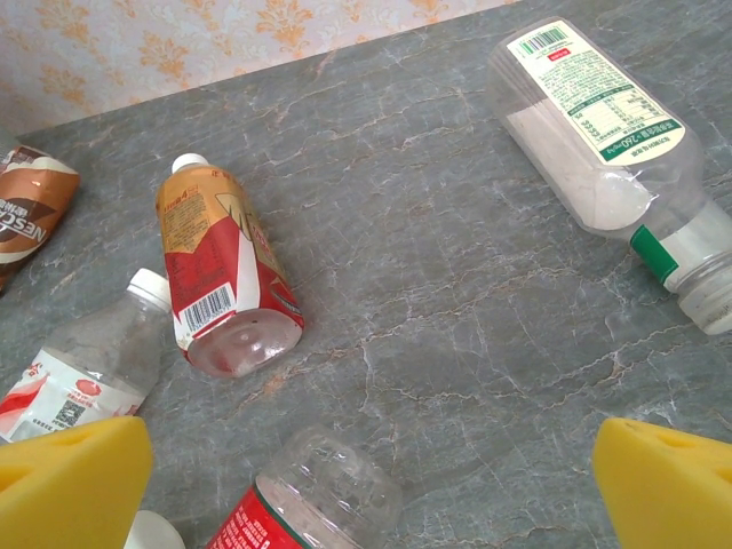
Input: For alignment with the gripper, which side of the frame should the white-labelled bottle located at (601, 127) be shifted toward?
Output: Left.
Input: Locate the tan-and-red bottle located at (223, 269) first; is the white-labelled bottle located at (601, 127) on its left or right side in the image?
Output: Right.
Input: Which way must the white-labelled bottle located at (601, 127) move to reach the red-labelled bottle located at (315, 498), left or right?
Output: Left.
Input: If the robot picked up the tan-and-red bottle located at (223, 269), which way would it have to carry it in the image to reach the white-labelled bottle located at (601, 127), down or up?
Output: Up.
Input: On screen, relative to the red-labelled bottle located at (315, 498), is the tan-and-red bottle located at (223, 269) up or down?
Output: Up.
